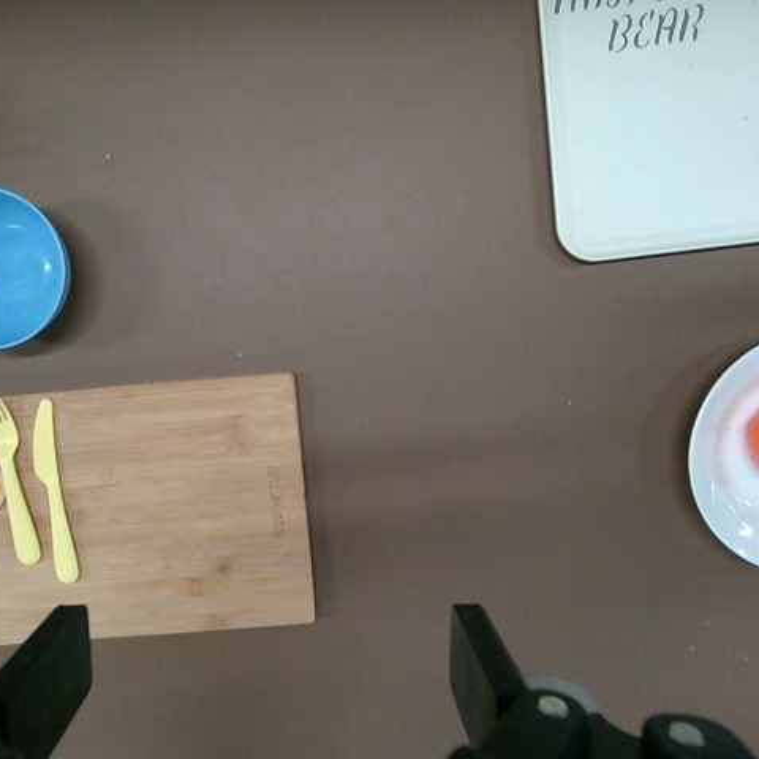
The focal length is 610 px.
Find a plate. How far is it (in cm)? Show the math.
Location: (732, 459)
Opposite edges: (749, 351), (749, 562)
Span in the image = 562 - 351 = 211 px
True span ~ 19.3 cm
Depth = focal length * true span / span in the image = 610 * 19.3 / 211 = 55.8 cm
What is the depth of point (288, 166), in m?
0.547
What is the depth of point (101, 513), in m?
0.568
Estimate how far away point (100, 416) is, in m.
0.560
